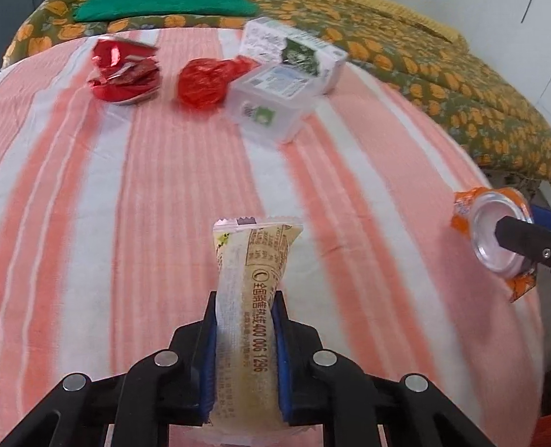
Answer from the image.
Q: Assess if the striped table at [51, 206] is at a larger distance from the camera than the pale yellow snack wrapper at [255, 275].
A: yes
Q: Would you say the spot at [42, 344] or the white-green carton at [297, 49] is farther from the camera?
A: the white-green carton at [297, 49]
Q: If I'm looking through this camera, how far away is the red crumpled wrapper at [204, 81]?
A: 21 cm
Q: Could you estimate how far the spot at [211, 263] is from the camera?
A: 15 cm
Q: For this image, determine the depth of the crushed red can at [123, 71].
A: 18 cm
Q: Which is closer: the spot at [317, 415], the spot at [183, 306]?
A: the spot at [317, 415]
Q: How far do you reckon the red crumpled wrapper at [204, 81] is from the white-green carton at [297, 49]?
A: 14 cm
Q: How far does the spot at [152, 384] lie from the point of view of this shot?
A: 6 cm
